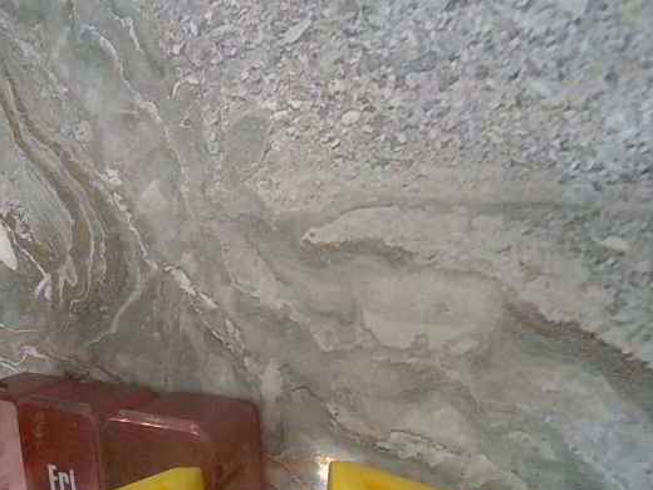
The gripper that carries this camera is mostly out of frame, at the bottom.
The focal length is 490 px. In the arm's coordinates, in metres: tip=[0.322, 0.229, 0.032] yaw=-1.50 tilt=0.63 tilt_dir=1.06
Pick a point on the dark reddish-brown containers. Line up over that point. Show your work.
Dark reddish-brown containers: at (172, 440)
Where the gripper would land: (306, 455)
Offset right in the image: about -0.020 m
Offset up in the image: about 0.007 m
Image right, in the arm's axes = (cos(yaw), sin(yaw)) = (cos(-1.50), sin(-1.50)) = (0.071, -0.997)
Image up, in the arm's axes = (-sin(yaw), cos(yaw)) = (0.997, 0.071)
Move = offset right * image right + offset up * image up = -0.020 * (0.071, -0.997) + 0.007 * (0.997, 0.071) = (0.006, 0.020) m
Goal = tip + move = (0.322, 0.229) + (0.006, 0.020) = (0.328, 0.249) m
Distance to move = sqrt(0.006^2 + 0.020^2) = 0.021 m
Lined up before moving (within 0.02 m)? 0.021 >= 0.02, so no
